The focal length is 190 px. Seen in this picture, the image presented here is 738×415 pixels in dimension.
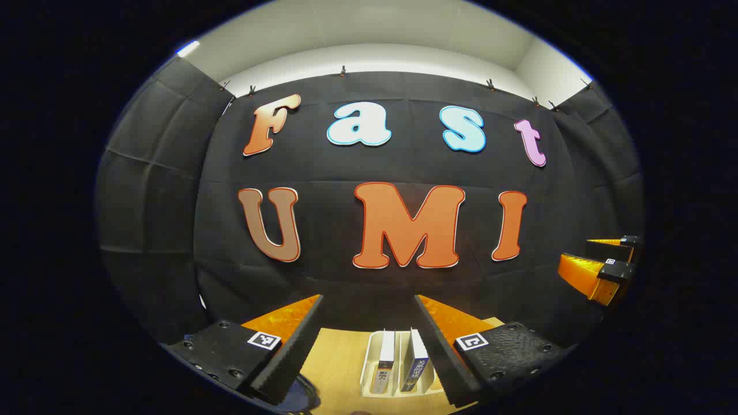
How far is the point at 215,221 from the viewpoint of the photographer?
0.608 metres

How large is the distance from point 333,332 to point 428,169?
856 millimetres

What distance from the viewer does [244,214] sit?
0.633 meters

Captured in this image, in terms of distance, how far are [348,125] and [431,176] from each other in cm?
36.2

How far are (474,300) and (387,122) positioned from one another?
2.849ft

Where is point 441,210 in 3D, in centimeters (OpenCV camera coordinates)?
(24.5, 0.3, 57.7)

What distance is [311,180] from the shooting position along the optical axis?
600mm

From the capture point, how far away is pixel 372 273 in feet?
2.011

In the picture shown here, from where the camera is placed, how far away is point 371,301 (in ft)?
2.089

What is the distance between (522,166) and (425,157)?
475 mm

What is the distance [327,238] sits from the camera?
23.91 inches

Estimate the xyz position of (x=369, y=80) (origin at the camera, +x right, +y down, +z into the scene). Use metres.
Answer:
(0.011, -0.628, 0.610)

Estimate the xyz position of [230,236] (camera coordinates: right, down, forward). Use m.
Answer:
(-0.591, 0.131, 0.629)

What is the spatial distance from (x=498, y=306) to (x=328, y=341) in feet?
2.565

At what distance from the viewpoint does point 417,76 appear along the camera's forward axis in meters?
0.602

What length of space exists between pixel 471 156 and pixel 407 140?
0.835 ft

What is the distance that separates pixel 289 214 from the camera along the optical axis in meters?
0.597

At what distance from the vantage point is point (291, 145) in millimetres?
614
